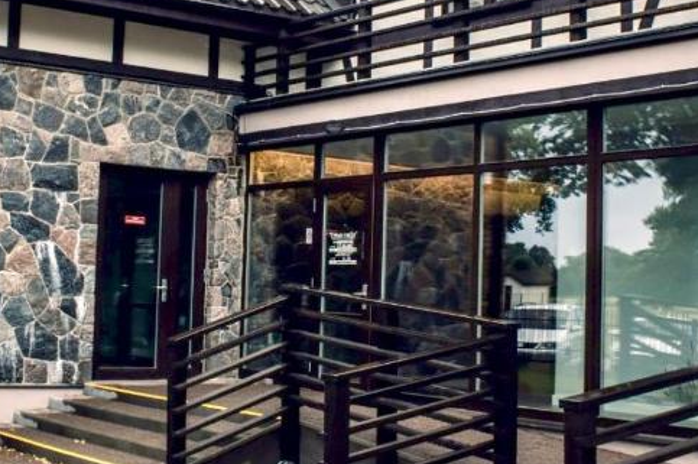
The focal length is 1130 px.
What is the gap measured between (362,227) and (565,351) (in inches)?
106

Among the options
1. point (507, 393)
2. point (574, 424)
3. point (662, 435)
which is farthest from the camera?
point (662, 435)

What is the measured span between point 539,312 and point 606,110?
179 cm

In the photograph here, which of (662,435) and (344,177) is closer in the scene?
(662,435)

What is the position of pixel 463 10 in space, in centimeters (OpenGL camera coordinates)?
(109, 214, -1092)

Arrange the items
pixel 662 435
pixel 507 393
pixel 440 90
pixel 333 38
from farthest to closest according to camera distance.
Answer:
1. pixel 333 38
2. pixel 440 90
3. pixel 662 435
4. pixel 507 393

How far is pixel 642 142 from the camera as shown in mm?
9039

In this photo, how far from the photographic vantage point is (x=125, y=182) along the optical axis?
1173cm

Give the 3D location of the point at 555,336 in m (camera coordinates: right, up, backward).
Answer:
(1.71, -0.86, -9.60)

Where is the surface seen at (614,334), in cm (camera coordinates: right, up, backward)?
(211, -81, -919)

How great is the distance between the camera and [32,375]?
1087cm

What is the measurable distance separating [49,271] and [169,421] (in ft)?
11.4

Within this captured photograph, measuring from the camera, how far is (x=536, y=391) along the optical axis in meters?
9.68

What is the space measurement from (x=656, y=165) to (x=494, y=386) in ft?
8.70

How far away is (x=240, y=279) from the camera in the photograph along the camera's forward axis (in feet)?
40.8

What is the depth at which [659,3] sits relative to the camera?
9.54 meters

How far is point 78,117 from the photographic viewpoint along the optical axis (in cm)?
1126

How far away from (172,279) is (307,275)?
1.44m

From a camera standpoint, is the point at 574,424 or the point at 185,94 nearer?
the point at 574,424

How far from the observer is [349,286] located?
11.4m

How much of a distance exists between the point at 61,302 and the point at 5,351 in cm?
74

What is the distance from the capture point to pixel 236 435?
8.42 m

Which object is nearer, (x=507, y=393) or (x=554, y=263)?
(x=507, y=393)
